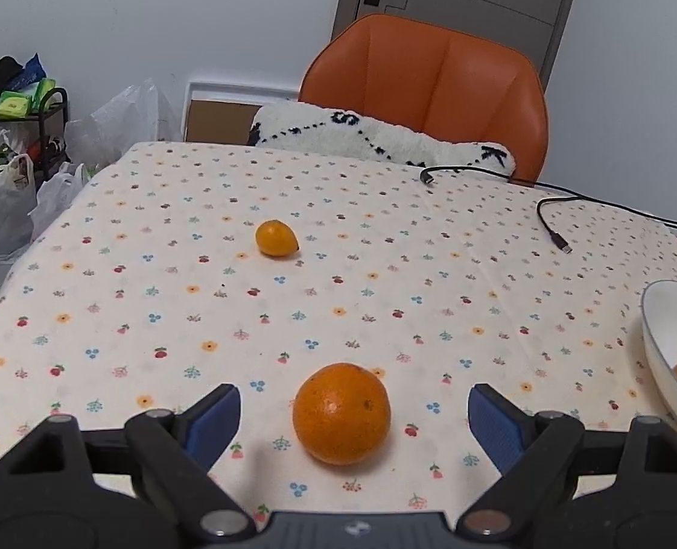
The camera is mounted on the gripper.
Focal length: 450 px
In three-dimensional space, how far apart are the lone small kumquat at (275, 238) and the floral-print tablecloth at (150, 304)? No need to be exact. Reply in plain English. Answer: 9cm
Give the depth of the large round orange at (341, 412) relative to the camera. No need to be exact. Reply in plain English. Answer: About 17cm.
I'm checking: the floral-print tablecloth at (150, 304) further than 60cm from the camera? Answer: No.
